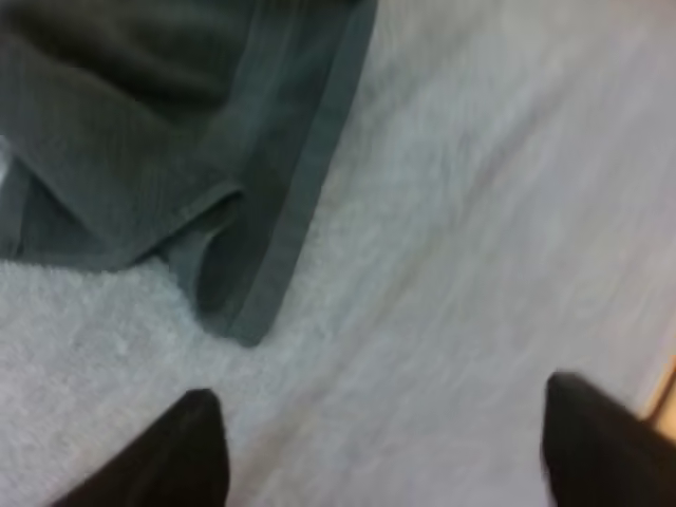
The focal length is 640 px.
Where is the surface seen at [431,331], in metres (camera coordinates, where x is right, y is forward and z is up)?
(0.043, 0.347, -0.036)

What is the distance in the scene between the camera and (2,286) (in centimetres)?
33.6

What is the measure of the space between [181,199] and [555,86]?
0.836ft

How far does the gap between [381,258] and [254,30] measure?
150 millimetres

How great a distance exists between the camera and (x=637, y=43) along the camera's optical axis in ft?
1.441

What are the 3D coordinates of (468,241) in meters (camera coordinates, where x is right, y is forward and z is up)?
(0.067, 0.371, 0.013)

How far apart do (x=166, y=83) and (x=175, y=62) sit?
0.045ft

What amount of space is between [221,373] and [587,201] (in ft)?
0.772

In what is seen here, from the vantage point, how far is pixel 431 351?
342 mm

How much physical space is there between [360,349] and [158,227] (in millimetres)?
119

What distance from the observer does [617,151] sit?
0.404 m

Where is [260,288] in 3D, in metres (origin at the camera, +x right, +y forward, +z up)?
(-0.046, 0.325, -0.012)

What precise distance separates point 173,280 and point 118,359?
0.162 feet

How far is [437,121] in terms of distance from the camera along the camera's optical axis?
15.83 inches

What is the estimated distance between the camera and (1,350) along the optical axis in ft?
1.062

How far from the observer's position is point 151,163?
12.05 inches

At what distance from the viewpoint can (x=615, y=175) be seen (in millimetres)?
396

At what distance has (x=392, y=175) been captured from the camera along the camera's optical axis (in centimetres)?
38.4
